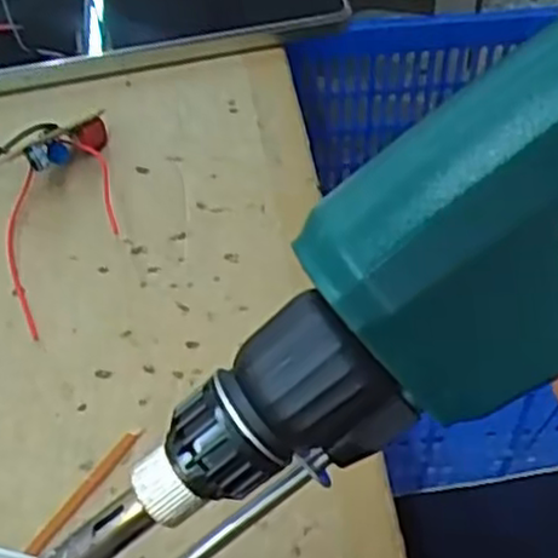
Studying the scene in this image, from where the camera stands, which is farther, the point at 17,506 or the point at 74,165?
the point at 74,165

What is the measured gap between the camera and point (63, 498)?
0.696 feet

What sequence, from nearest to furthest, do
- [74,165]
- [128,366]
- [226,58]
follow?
1. [128,366]
2. [74,165]
3. [226,58]

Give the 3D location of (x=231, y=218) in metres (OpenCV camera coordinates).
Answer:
(-0.016, -0.020, 0.281)

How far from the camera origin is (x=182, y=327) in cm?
24.9

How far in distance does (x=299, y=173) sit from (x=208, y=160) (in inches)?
1.34

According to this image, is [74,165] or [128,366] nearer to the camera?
[128,366]

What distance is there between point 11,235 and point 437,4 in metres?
1.479

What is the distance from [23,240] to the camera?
0.903 feet

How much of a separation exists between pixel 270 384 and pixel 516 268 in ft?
0.136

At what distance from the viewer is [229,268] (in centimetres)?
26.5

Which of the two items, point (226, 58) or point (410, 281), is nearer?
point (410, 281)

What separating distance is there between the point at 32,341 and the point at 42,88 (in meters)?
0.126

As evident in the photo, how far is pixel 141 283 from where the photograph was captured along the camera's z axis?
26.2 centimetres

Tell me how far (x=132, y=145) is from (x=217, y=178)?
0.118 ft

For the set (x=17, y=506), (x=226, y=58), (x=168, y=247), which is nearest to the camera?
(x=17, y=506)

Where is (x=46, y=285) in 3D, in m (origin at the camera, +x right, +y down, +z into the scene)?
(-0.072, 0.002, 0.262)

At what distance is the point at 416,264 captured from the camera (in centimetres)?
12.1

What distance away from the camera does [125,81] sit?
1.110ft

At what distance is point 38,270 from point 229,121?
0.095m

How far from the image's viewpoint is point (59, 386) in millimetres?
236

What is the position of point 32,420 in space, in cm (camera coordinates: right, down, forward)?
(-6.6, 3.8, 22.9)

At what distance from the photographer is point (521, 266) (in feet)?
0.415
